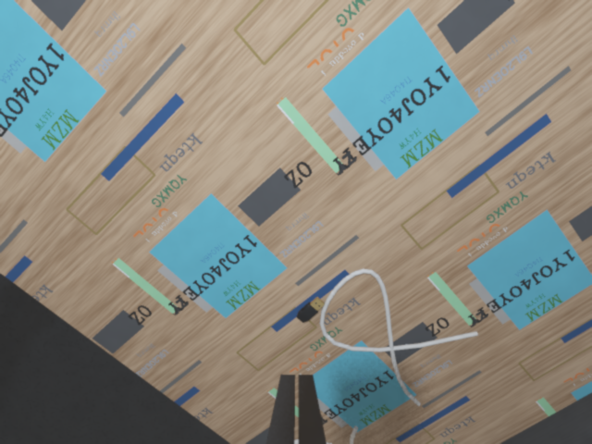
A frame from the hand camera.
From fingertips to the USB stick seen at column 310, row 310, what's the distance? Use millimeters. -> 306
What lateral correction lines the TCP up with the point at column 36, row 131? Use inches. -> 10.2 left
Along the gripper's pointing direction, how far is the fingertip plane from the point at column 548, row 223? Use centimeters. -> 27.7
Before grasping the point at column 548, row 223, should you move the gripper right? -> yes
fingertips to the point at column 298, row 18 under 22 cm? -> no
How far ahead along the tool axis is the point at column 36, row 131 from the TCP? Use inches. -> 10.5
